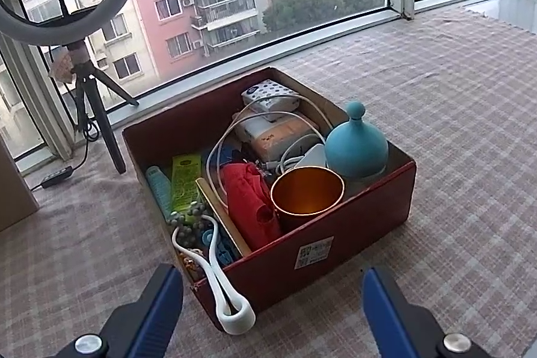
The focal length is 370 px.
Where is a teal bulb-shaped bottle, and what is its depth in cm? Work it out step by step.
Position in the image: (355, 149)
Edges: (333, 129), (386, 161)
Size in the image = sqrt((386 - 333)^2 + (161 - 129)^2) = 62 px
Real size: about 6.1 cm
Distance = focal length * real size / size in the image = 370 * 6.1 / 62 = 36.4 cm
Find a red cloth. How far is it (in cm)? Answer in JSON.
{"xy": [248, 195], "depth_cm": 32.6}
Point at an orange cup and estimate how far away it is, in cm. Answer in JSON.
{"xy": [302, 192], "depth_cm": 39.1}
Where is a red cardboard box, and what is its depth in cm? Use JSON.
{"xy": [272, 271], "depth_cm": 32.6}
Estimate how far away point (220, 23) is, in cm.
72.8
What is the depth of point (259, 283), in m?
0.33
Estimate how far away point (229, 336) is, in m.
0.34
